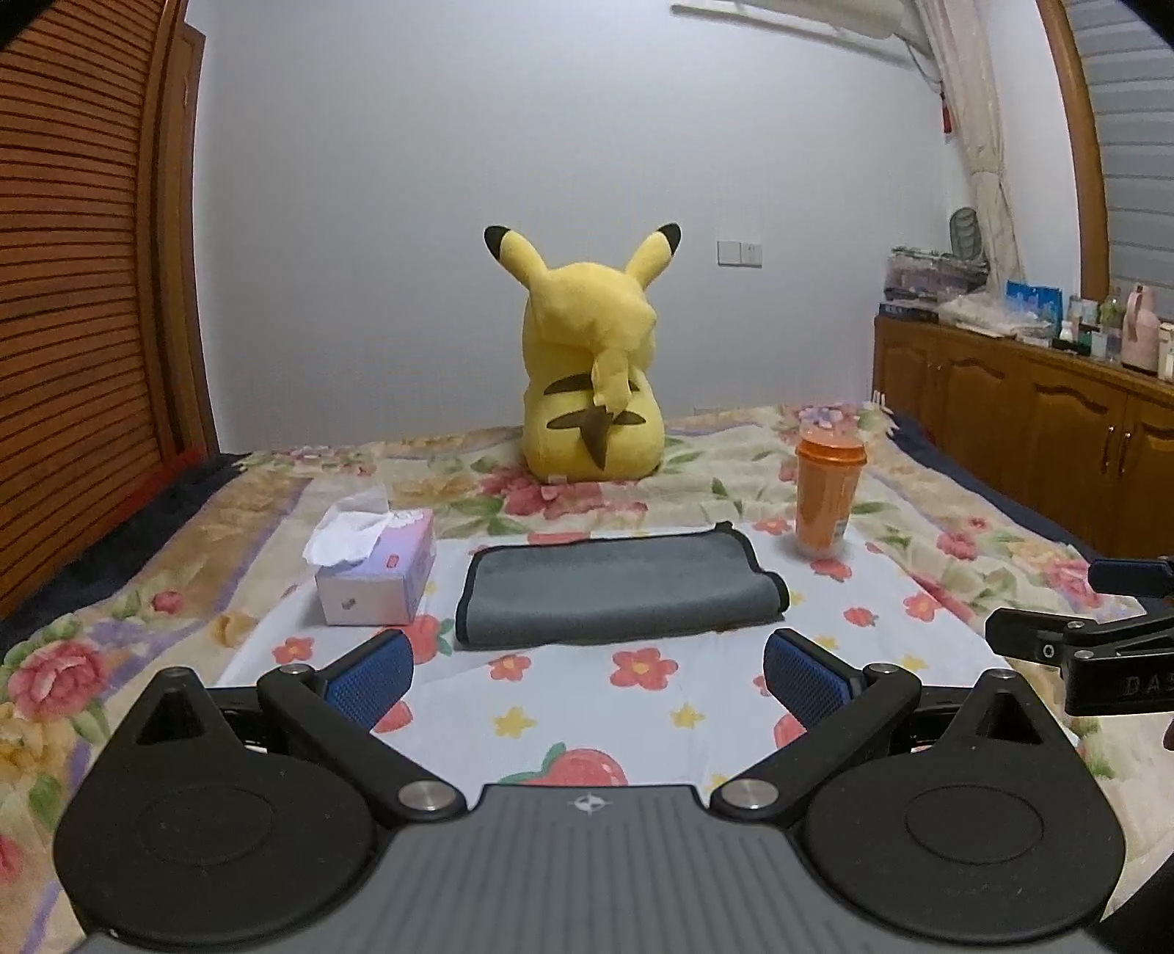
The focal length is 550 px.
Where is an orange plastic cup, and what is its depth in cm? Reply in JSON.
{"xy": [833, 459], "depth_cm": 53.2}
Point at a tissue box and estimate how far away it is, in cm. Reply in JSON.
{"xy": [381, 591], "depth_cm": 46.3}
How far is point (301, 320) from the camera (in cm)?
160.7
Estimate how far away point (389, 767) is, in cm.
6.5
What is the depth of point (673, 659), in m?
0.43
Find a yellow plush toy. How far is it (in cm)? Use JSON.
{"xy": [593, 415], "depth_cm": 79.7}
